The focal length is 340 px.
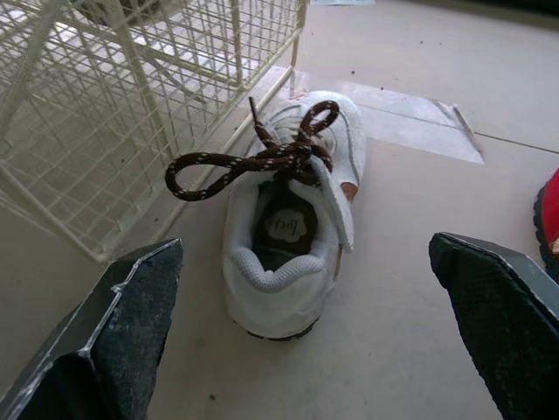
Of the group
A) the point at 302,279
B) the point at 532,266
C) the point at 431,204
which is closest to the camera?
the point at 532,266

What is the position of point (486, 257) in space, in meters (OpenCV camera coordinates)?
(0.047, 0.010, 0.076)

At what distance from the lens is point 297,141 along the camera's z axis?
0.513ft

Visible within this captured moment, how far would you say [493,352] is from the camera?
7.3 cm

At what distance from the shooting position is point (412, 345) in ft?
0.57

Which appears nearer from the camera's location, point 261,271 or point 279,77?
point 261,271

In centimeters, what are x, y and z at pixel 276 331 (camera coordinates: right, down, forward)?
(-0.1, 5.3, 15.3)

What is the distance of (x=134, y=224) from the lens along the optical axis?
0.618ft

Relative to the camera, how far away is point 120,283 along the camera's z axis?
0.07 metres

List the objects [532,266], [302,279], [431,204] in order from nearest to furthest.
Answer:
[532,266]
[302,279]
[431,204]

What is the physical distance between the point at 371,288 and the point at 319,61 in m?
0.20

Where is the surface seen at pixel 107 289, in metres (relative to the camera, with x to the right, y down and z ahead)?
(-0.034, 0.015, 0.068)

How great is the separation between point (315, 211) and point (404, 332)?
0.08 metres

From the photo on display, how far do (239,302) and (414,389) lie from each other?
0.312 ft

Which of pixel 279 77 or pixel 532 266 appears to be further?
pixel 279 77

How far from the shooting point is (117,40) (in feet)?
0.42

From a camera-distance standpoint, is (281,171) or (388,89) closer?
(281,171)

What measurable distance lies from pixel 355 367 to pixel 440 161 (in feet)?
0.49

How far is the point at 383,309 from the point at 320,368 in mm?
46

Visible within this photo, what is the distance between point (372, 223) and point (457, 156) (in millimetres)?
88

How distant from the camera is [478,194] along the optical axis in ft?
0.73

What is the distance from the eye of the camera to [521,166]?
0.769ft

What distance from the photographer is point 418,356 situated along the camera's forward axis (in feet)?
0.56
